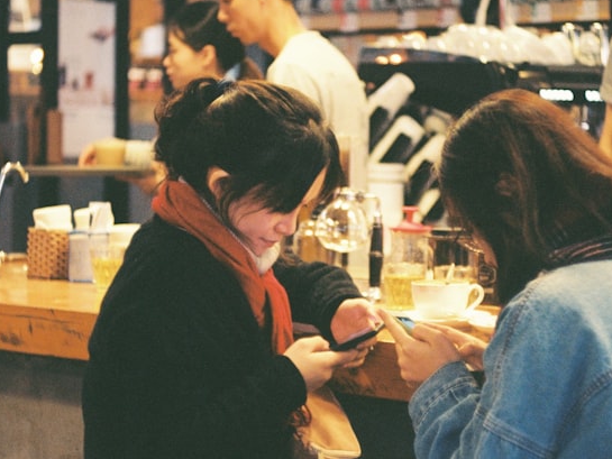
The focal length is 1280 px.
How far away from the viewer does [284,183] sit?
2.14 meters

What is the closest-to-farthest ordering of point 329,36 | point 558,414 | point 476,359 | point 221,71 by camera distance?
point 558,414 < point 476,359 < point 221,71 < point 329,36

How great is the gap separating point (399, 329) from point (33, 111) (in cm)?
532

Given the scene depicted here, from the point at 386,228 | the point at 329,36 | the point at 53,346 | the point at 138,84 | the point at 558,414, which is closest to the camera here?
the point at 558,414

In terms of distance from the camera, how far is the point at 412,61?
4457mm

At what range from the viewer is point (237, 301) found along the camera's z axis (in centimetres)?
218

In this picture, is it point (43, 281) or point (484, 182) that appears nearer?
point (484, 182)

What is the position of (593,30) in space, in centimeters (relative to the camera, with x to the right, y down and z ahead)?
(113, -78, 497)

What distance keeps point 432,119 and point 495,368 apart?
117 inches

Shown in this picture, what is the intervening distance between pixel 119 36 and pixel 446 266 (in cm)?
415

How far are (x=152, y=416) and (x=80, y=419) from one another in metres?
0.91

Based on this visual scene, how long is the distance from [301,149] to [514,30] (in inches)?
103

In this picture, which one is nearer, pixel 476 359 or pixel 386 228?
pixel 476 359

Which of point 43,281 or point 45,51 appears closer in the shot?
point 43,281

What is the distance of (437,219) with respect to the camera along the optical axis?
15.3 ft

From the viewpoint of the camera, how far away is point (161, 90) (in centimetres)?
740

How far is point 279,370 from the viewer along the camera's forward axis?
83.4 inches

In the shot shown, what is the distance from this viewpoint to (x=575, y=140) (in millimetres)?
1726

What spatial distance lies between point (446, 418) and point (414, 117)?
2.88 meters

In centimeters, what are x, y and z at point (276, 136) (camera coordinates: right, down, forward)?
(-5, -15, 211)

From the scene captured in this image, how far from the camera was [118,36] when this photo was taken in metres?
6.84

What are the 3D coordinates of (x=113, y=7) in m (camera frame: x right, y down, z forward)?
(-1.05, -1.22, 7.00)

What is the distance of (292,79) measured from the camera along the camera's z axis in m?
3.77
